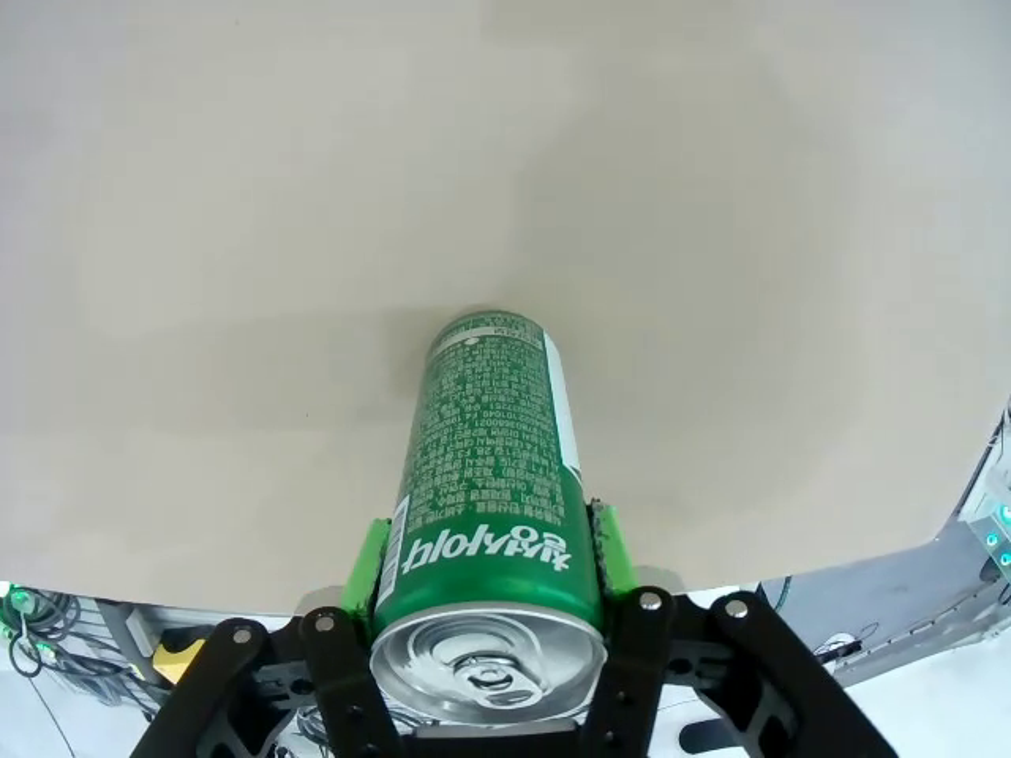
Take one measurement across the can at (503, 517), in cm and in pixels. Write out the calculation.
True span ≈ 4.4 cm
Opposite edges: (394, 517), (588, 517)
Apparent span = 588 - 394 = 194 px
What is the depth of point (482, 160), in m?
0.183
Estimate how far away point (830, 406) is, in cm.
24.9
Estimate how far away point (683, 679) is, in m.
0.102
